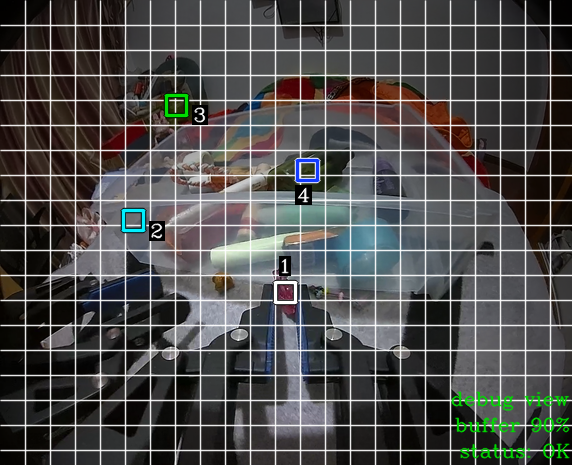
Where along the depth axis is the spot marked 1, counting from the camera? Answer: About 12.2 centimeters
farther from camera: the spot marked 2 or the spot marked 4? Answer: The spot marked 4
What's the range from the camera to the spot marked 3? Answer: About 134.1 centimeters
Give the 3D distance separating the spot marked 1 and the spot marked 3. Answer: About 180.0 centimeters
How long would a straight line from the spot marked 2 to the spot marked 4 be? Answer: About 13.1 centimeters
